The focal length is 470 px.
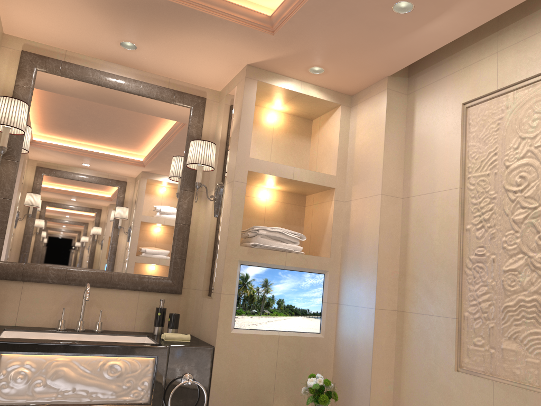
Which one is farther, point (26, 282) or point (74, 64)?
point (74, 64)

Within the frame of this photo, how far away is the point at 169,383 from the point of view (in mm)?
2407

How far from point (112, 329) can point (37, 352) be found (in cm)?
67

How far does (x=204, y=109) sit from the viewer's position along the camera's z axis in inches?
125

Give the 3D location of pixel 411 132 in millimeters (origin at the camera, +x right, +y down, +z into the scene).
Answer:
(825, -410, 2746)

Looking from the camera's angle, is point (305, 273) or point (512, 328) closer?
point (512, 328)

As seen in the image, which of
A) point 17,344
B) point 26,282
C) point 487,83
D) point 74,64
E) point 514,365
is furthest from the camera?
point 74,64

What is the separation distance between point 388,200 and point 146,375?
160cm

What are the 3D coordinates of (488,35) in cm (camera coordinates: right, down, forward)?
(109, -84, 233)

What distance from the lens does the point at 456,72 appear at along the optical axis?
2493 millimetres

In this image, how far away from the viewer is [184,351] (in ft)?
8.06

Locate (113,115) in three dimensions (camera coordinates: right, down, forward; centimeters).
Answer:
(-98, -54, 292)

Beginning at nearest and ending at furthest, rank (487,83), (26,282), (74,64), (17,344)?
(17,344), (487,83), (26,282), (74,64)

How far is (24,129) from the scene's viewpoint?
2465 millimetres

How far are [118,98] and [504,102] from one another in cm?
220

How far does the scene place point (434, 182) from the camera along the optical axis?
251 centimetres

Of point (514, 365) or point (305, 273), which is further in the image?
point (305, 273)

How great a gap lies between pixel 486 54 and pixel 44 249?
2.59 meters

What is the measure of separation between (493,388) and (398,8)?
5.64 feet

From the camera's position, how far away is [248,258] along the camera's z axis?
105 inches

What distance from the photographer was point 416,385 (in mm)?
2397

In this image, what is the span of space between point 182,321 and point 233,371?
0.56 m

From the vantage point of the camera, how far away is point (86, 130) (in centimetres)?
284
